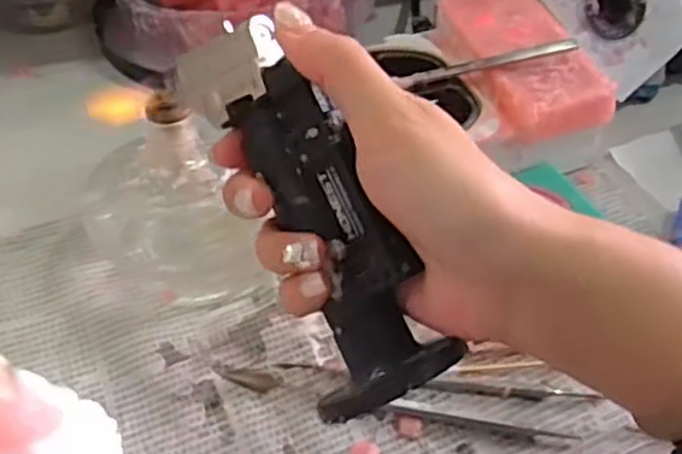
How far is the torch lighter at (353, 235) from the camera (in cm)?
28.5
